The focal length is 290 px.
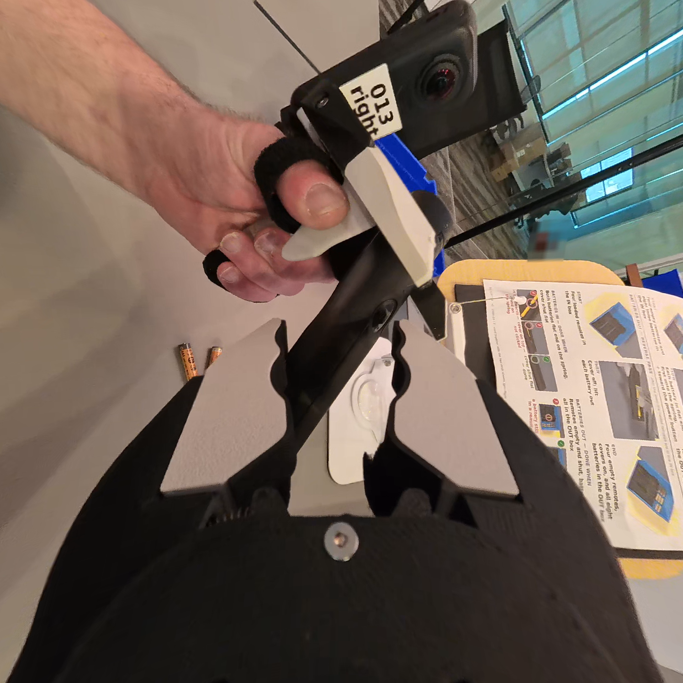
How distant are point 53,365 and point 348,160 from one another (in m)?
0.257

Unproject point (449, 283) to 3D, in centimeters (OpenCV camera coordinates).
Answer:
(13.6, -7.3, 36.0)

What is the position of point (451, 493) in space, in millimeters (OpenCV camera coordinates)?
(24, 33, 62)

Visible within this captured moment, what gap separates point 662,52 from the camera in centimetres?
401.8

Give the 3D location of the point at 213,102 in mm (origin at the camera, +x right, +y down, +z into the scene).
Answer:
(-161, -302, 361)

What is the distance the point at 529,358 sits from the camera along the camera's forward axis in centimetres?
32.7

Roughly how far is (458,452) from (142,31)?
0.504 metres

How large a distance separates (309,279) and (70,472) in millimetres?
226

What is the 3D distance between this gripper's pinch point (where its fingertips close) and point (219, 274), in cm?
8.3

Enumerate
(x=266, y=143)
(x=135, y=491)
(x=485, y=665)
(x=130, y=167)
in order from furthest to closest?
1. (x=130, y=167)
2. (x=266, y=143)
3. (x=135, y=491)
4. (x=485, y=665)

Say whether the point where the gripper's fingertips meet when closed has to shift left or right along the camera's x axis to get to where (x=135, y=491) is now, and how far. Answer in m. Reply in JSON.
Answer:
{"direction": "left", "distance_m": 0.043}

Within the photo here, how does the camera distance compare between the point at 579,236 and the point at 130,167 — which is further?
the point at 579,236

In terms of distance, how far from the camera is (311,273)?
0.177 m

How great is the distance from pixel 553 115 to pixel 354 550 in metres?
7.029

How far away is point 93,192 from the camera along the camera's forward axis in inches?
9.99

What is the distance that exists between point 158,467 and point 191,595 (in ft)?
0.098

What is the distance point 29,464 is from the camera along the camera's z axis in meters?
0.198

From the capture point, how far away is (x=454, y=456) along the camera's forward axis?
6.8 cm

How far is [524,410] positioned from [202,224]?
0.344 m

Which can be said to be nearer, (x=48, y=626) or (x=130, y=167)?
(x=48, y=626)

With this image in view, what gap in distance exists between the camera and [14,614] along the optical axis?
0.181m

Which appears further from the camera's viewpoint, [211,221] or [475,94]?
[475,94]

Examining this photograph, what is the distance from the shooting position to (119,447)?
0.765 ft

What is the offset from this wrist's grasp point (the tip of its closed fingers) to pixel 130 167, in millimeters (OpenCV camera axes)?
(-125, -95, 26)

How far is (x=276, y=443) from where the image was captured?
0.230 ft

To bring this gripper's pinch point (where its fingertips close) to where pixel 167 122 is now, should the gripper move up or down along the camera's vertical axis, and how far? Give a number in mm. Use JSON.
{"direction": "up", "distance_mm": 107}

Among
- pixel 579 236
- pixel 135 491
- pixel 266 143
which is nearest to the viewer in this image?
pixel 135 491
